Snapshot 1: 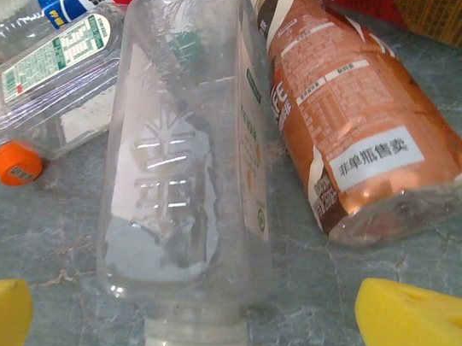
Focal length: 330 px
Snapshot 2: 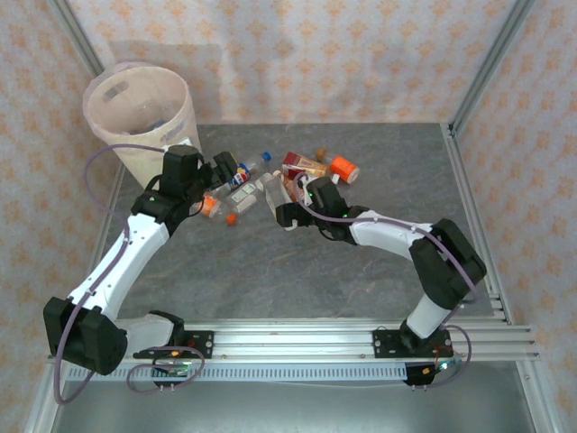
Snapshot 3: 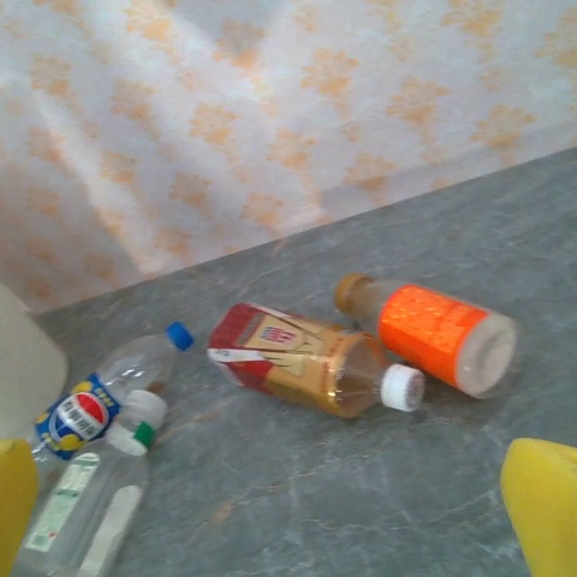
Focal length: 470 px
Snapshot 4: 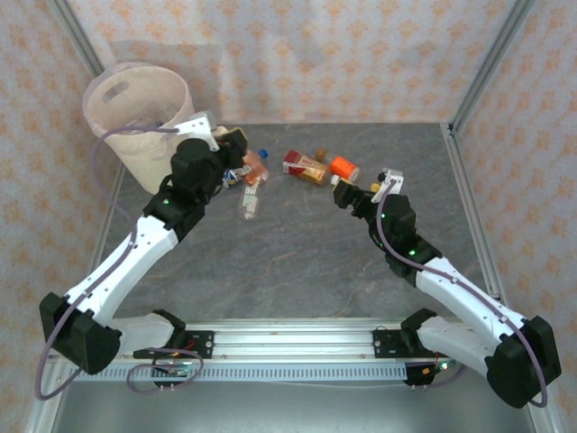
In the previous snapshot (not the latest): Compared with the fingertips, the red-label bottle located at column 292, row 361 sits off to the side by 1.9 cm right.
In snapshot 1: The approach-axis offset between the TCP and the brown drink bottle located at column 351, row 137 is 4.3 cm.
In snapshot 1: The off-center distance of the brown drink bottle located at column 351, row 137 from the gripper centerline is 5.6 cm right.
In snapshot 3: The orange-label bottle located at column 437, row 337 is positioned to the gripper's right.
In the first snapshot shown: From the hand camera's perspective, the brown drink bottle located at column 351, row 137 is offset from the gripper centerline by 3.1 cm up.
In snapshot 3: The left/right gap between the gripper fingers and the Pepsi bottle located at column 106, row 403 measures 15.6 cm left.
